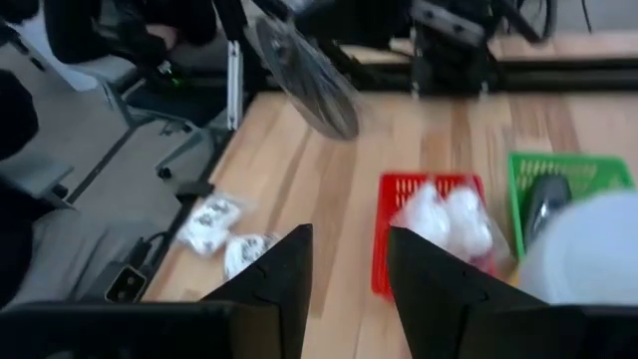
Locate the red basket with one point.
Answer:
[384, 239]

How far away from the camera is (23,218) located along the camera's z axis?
765mm

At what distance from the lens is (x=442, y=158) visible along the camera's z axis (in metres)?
0.466

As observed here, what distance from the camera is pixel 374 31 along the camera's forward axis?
0.681ft

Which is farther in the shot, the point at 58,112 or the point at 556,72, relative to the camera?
the point at 58,112

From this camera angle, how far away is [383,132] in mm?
522

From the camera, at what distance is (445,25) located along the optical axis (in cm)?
20.1

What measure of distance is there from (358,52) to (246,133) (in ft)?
0.952

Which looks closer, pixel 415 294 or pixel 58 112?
pixel 415 294

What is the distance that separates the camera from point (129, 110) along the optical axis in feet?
4.945

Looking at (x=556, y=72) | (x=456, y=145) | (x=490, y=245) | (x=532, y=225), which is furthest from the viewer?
(x=556, y=72)

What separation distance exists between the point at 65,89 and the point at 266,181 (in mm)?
3109

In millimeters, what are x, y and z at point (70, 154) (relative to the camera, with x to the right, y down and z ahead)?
(-1626, -174, 2098)

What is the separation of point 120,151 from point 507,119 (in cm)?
216.8

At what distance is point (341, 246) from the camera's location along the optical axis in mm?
404

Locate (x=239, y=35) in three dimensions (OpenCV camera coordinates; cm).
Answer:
(-13.8, -25.2, 56.1)

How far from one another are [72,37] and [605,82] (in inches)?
53.11

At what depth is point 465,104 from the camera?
529 millimetres
